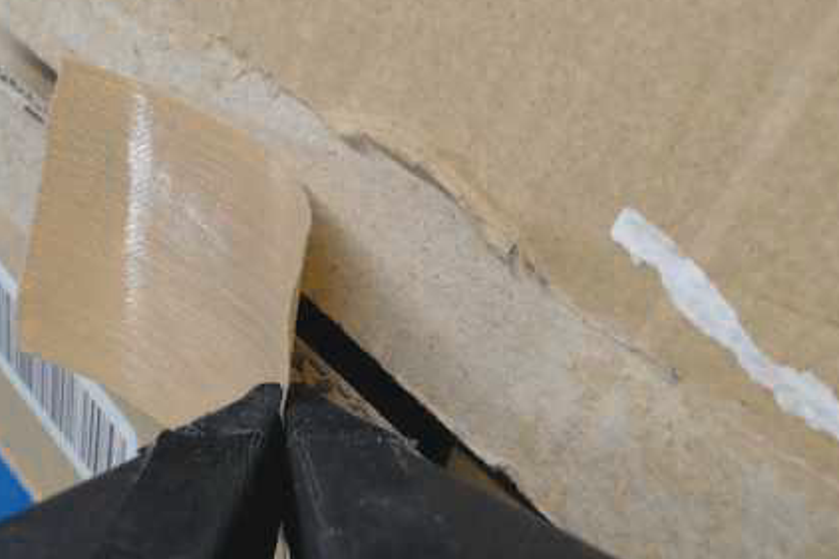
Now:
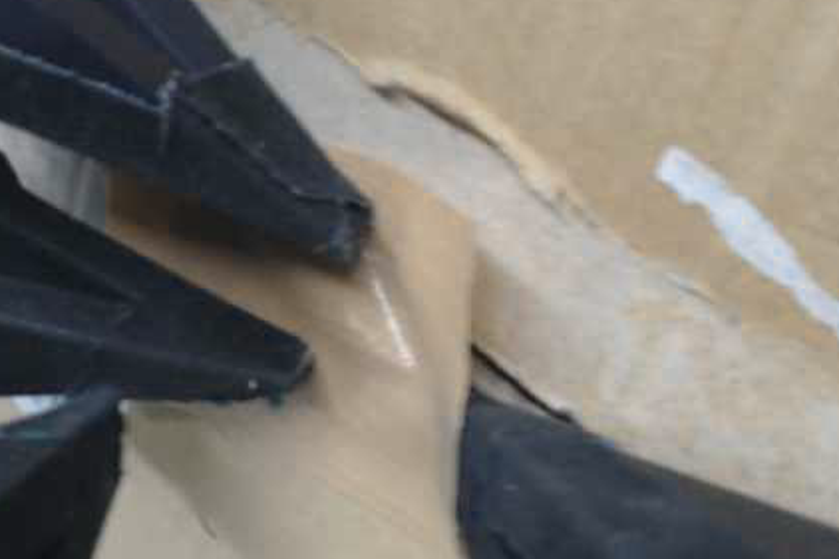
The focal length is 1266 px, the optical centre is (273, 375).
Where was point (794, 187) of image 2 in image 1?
[739, 249]
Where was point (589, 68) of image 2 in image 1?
[552, 128]
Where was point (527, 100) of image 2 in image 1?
[497, 158]
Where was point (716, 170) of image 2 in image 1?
[667, 230]
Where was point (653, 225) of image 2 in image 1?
[609, 284]
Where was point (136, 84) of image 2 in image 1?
moved
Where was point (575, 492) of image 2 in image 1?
on the gripper
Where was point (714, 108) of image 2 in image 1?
[666, 169]
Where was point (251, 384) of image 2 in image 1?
moved
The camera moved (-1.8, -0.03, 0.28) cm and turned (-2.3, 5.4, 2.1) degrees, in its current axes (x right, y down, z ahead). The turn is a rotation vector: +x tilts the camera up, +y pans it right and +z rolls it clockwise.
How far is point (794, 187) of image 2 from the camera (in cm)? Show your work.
Match in image 1: (739, 249)
Lens distortion: small
Corrected for the turn = (739, 249) rotated by (2.3, -5.4, -2.1) degrees = (604, 187)
Parallax in x = 604 - 794 = -190 px
Pixels from centre = 604 - 273 = 331 px
Depth = (focal length * move right - pixels from centre * move ahead) / parallax = (1266 * (-1.8) - 331 * 0.28) / (-190) = (-2278.8 - 92.68) / (-190) = -2371.48 / (-190) = 12.5 cm
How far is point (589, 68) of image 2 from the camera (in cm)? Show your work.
Match in image 1: (552, 128)
Lens distortion: small
Corrected for the turn = (552, 128) rotated by (2.3, -5.4, -2.1) degrees = (421, 71)
Parallax in x = 421 - 589 = -168 px
Pixels from centre = 421 - 273 = 148 px
Depth = (focal length * move right - pixels from centre * move ahead) / parallax = (1266 * (-1.8) - 148 * 0.28) / (-168) = (-2278.8 - 41.44) / (-168) = -2320.24 / (-168) = 13.8 cm
